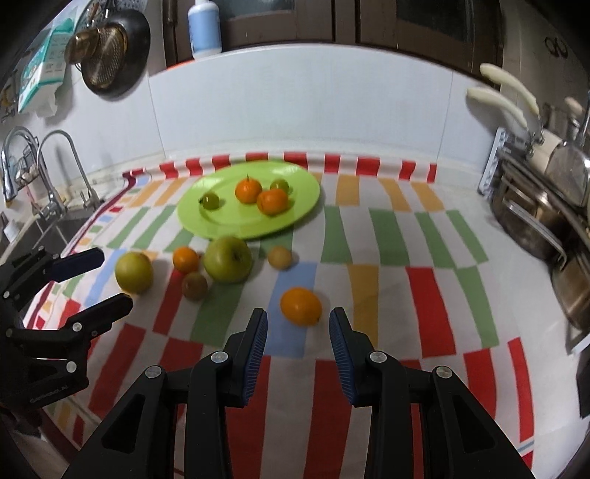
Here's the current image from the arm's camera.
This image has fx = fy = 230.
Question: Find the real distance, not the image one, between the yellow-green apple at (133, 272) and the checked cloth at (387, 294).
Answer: 26.9 centimeters or so.

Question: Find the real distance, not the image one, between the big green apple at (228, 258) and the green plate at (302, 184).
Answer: 19.5 centimeters or so.

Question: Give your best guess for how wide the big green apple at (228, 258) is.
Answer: Probably around 5.2 centimeters.

